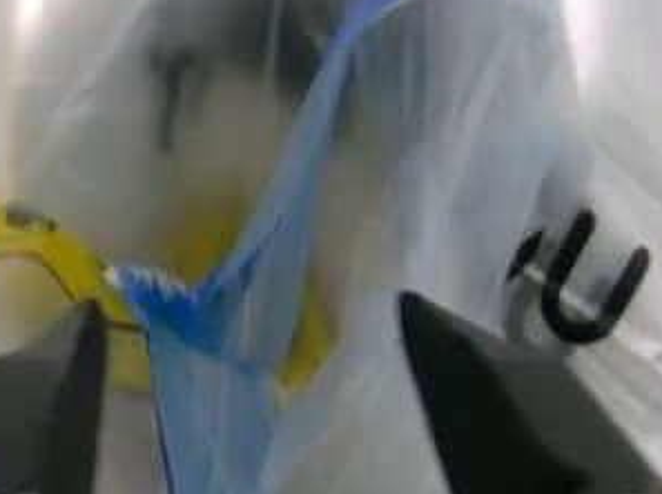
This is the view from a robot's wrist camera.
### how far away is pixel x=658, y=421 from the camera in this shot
24.3 centimetres

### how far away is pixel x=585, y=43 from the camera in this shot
24.8 centimetres

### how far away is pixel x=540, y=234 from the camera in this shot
24.6 centimetres

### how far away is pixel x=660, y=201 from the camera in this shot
24.4 centimetres

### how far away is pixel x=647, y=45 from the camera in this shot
25.6 centimetres

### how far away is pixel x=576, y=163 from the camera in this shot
24.4 centimetres

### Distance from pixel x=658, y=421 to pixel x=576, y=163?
6.4 centimetres

